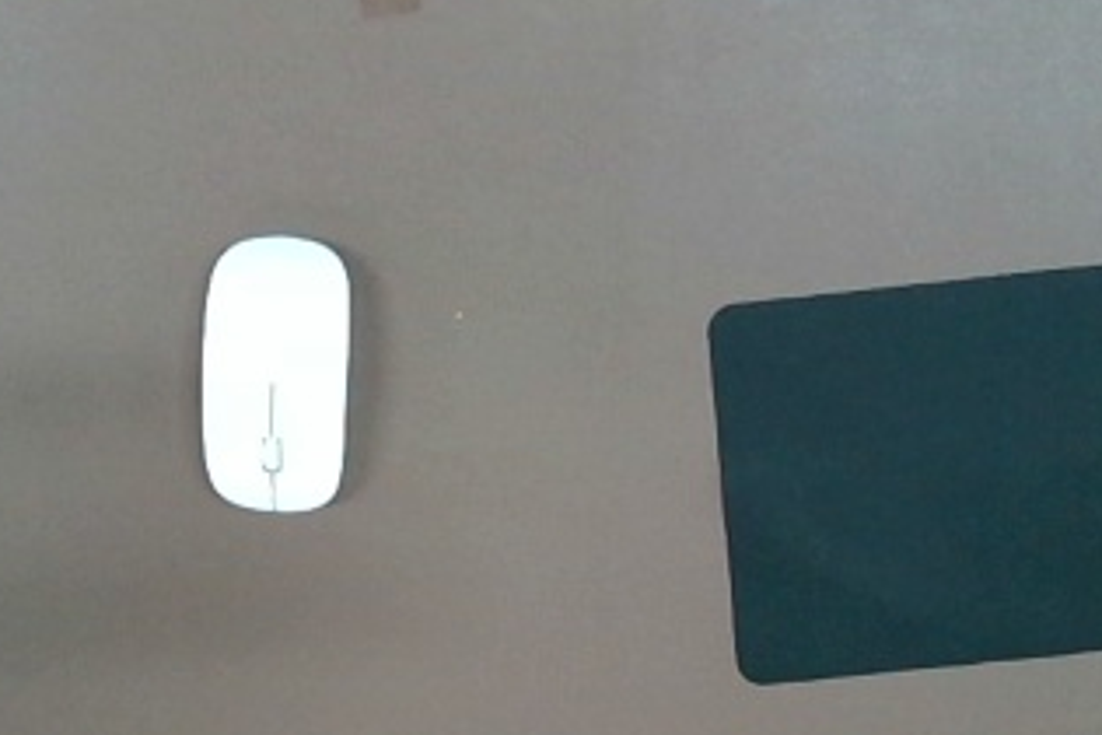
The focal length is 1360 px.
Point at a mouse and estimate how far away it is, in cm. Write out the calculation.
Location: (278, 306)
Edges: (274, 236), (274, 512)
Apparent size = 512 - 236 = 276 px
Real size: about 11.2 cm
Depth = focal length * real size / apparent size = 1360 * 11.2 / 276 = 55.2 cm
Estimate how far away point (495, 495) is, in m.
0.562
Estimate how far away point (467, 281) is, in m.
0.549
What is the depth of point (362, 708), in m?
0.577
